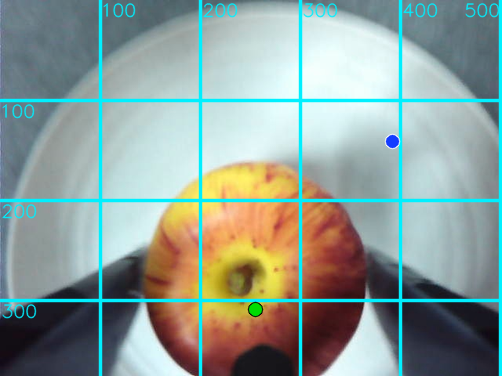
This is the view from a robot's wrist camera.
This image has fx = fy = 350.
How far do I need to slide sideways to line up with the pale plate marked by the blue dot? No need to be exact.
right: 6 cm
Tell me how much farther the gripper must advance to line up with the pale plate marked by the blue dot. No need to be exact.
4 cm
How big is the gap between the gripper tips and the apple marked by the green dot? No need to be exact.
4 cm
